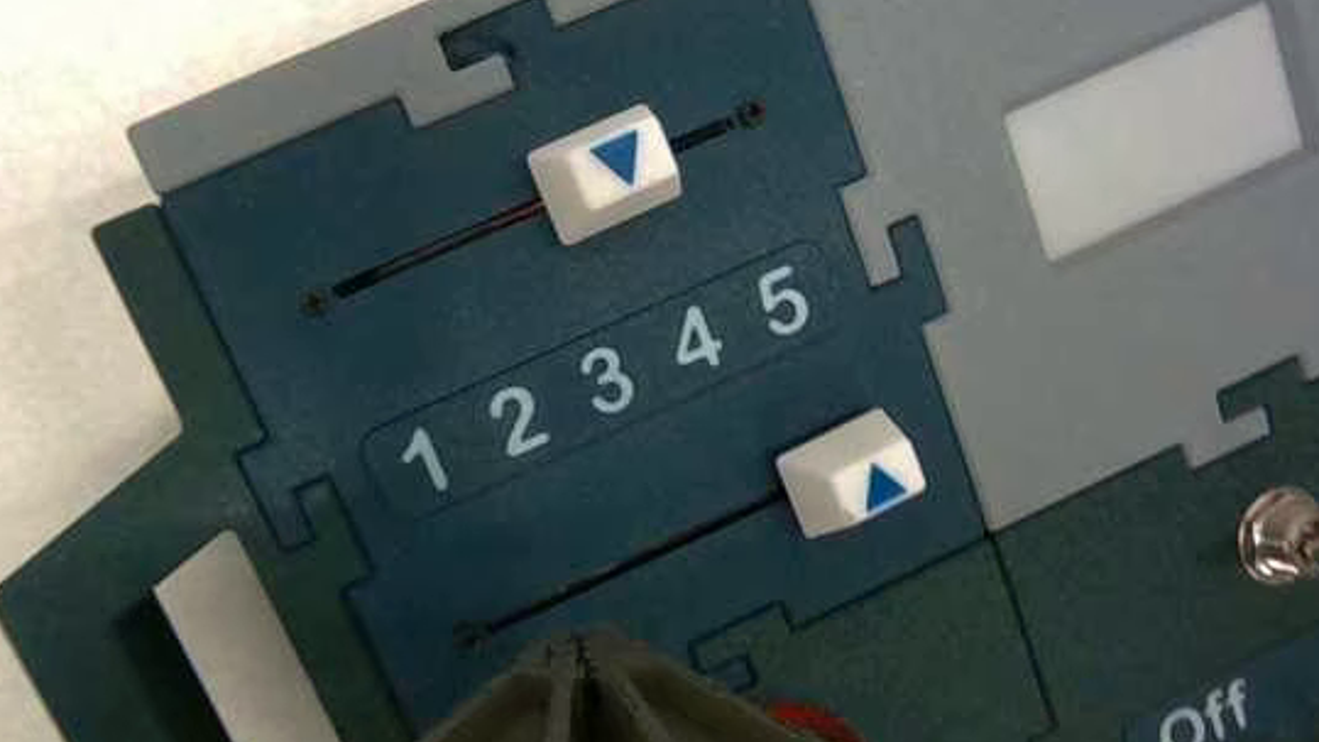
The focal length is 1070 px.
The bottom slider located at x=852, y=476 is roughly 1.9 centimeters across.
